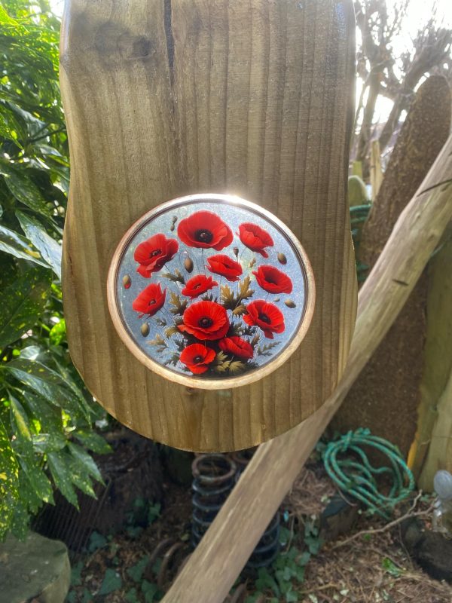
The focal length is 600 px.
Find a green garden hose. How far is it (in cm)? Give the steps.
Position in the image: (364, 473)
Opposite edges: (330, 442), (404, 498)
Span in pixels = √((404 - 330)² + (498 - 442)²) = 93 px
Real span ≈ 29.0 cm
Distance = focal length · real span / span in pixels = 600 · 29.0 / 93 = 187.1 cm
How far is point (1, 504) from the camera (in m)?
1.009
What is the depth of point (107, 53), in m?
0.818
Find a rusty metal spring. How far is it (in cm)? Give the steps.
Position in the image: (215, 495)
Opposite edges: (197, 456), (267, 564)
Span in pixels = √((267 - 197)² + (564 - 456)²) = 129 px
Real span ≈ 37.3 cm
Distance = focal length · real span / span in pixels = 600 · 37.3 / 129 = 173.5 cm
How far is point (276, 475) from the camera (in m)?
1.361
